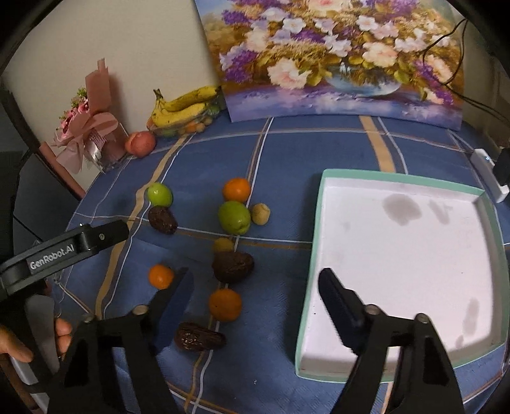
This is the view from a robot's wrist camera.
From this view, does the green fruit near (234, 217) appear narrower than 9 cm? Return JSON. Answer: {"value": true}
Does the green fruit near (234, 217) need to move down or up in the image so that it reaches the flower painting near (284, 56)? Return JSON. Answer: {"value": "up"}
